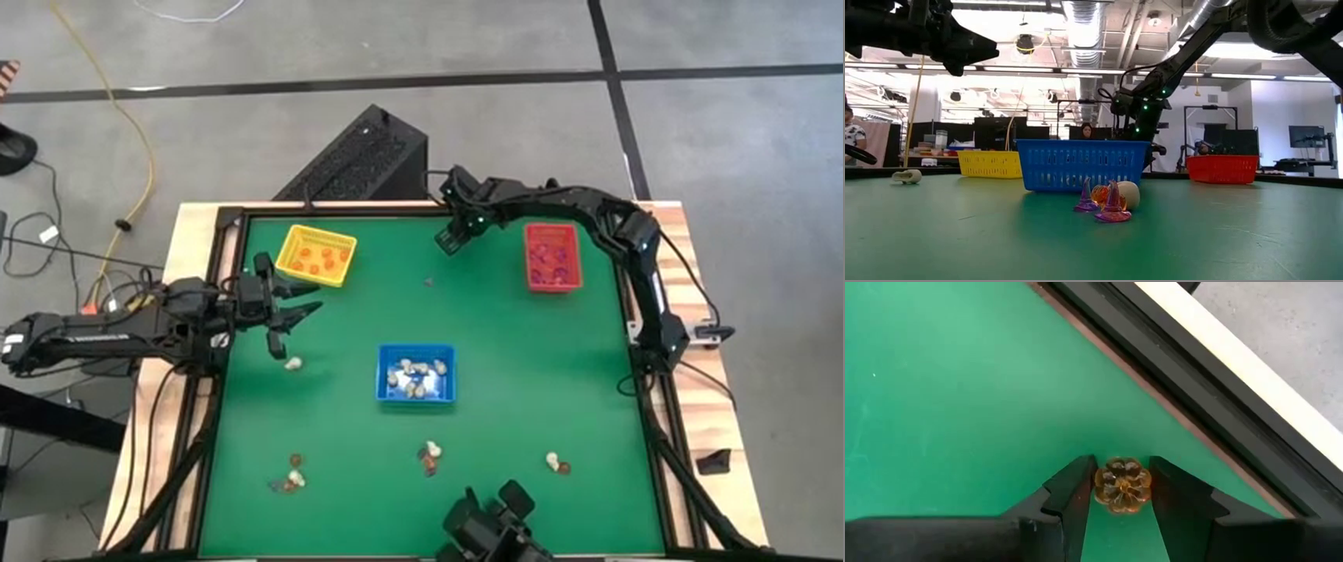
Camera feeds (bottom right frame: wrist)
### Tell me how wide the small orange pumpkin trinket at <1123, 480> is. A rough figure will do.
approx. 22 mm

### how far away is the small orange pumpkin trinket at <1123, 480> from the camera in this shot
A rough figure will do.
approx. 99 mm

